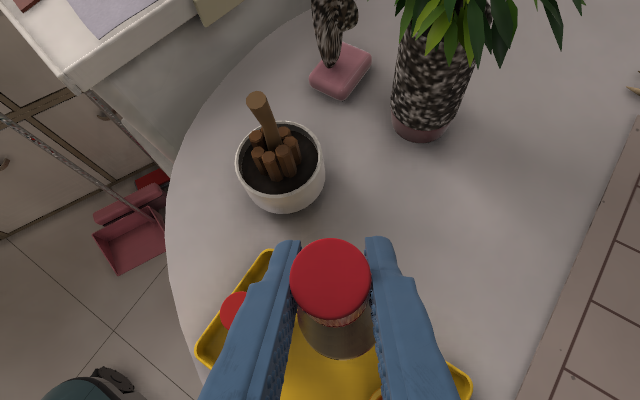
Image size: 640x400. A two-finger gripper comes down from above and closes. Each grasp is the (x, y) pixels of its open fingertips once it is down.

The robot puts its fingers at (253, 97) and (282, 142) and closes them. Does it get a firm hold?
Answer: Yes

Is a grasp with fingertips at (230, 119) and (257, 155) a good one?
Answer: No

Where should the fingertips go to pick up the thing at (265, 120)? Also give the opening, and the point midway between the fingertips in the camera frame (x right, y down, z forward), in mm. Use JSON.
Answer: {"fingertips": [[244, 130], [285, 115]], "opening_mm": 39, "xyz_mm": [-50, -70, 340]}

